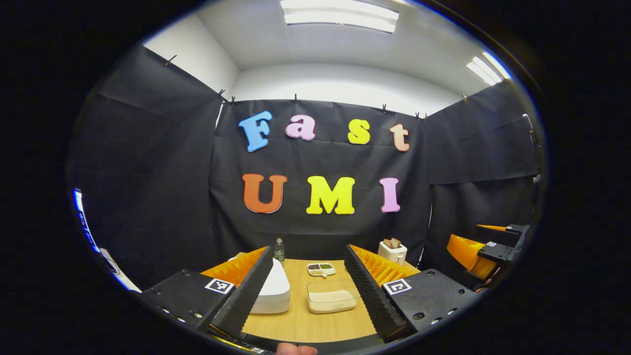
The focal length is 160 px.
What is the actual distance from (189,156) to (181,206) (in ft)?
1.164

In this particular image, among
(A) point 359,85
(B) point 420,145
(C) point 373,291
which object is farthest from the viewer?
(A) point 359,85

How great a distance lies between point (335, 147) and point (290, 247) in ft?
2.741

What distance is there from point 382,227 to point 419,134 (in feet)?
2.920

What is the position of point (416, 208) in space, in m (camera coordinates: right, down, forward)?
(0.742, 0.238, 0.957)

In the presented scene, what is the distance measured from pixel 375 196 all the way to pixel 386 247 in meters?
0.428

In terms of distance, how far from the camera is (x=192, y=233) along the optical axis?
0.703 meters

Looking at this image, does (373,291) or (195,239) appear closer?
(373,291)

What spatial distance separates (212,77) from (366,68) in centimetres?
168.9

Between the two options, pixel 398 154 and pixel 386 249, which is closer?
pixel 386 249

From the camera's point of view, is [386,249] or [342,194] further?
[342,194]

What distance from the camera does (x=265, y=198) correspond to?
0.998 metres

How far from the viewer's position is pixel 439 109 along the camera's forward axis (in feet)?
4.044

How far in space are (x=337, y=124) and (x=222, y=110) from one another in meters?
0.959

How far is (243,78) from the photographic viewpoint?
127.7cm

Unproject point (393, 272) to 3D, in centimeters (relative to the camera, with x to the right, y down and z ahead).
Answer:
(5.6, 7.6, 8.4)

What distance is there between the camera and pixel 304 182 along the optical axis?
1033 millimetres

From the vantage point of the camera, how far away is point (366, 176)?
1054mm

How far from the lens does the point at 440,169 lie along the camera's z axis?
92.9 centimetres

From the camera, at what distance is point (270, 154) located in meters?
1.041

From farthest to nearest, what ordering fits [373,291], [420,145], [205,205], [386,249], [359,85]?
1. [359,85]
2. [420,145]
3. [205,205]
4. [386,249]
5. [373,291]

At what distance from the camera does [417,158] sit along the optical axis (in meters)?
1.028

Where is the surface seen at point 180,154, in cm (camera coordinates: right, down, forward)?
(-79.0, -17.0, 66.4)
